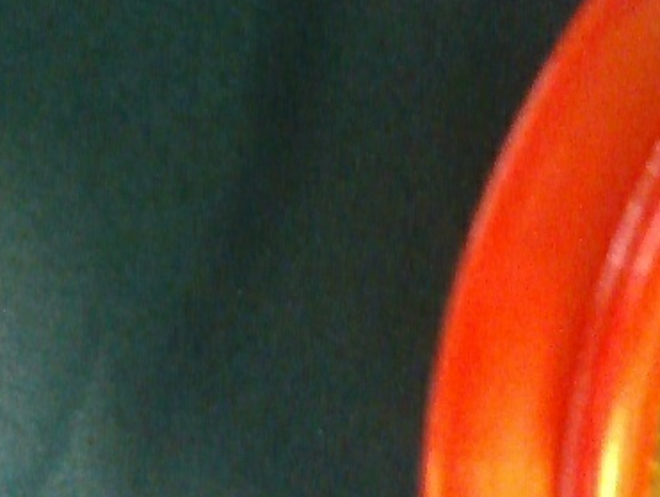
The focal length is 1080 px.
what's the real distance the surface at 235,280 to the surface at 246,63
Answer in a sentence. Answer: The vector from the surface at 235,280 to the surface at 246,63 has a length of 1.6 inches.
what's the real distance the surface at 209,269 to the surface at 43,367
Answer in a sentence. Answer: The vector from the surface at 209,269 to the surface at 43,367 has a length of 1.4 inches.
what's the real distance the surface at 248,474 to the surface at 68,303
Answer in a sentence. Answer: The vector from the surface at 248,474 to the surface at 68,303 has a length of 1.8 inches.
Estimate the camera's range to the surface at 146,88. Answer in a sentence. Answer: The distance from the camera to the surface at 146,88 is 7.9 inches.
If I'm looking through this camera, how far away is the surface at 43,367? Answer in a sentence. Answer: The range from the camera to the surface at 43,367 is 8.0 inches.
